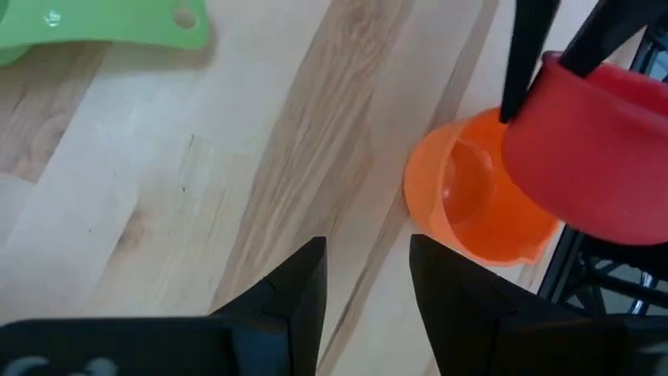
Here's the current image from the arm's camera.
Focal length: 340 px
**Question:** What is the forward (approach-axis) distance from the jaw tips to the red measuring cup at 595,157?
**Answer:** 1.5 cm

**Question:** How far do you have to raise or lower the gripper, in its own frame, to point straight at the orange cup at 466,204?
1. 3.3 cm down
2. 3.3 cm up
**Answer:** 1.

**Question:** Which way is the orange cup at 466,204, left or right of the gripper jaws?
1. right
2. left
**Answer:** 1.

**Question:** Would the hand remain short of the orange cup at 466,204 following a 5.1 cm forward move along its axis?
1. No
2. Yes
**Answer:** 2.

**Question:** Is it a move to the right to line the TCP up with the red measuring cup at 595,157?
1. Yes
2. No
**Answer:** 1.

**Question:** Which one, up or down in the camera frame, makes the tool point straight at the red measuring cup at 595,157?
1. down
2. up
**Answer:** 2.

